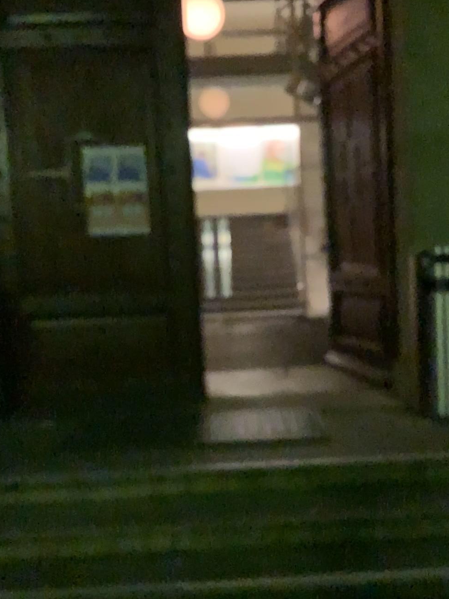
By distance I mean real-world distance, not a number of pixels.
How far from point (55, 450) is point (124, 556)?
1019 millimetres

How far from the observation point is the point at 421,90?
486 cm

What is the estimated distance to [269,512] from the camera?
366 centimetres

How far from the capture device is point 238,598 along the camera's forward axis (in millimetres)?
3196

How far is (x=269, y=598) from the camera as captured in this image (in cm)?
318

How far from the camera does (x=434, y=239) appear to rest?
4.93 m

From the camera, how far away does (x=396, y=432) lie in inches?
170

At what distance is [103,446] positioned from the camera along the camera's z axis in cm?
431

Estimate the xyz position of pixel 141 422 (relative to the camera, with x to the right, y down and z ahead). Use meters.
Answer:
(-0.51, 0.76, 4.67)

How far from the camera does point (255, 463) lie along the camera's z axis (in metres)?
4.01

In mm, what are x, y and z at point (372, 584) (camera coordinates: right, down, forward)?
(637, 1223, 3208)

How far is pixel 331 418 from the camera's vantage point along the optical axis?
460 cm

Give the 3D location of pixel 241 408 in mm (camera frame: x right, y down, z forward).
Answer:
(113, 703, 4847)
